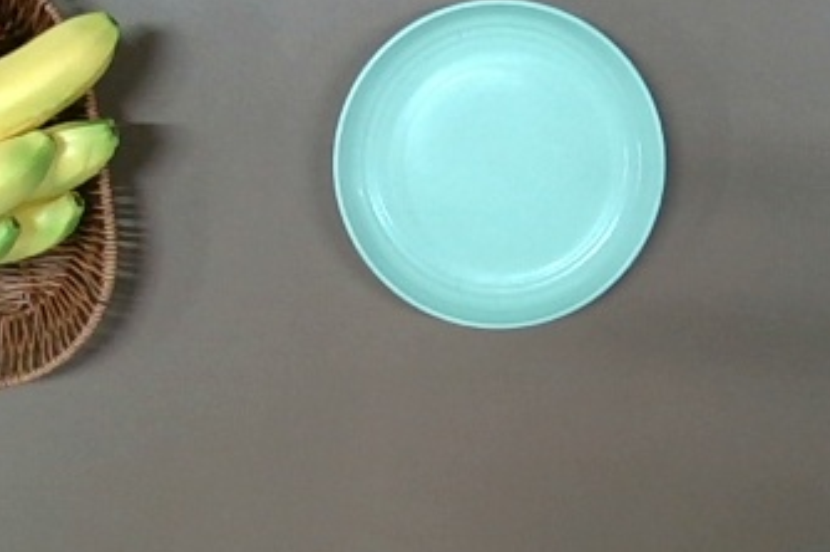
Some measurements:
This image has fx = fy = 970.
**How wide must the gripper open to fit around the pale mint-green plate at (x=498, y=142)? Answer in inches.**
Best guess: 8 inches.

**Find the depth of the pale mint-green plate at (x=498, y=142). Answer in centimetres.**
Looks like 60 centimetres.

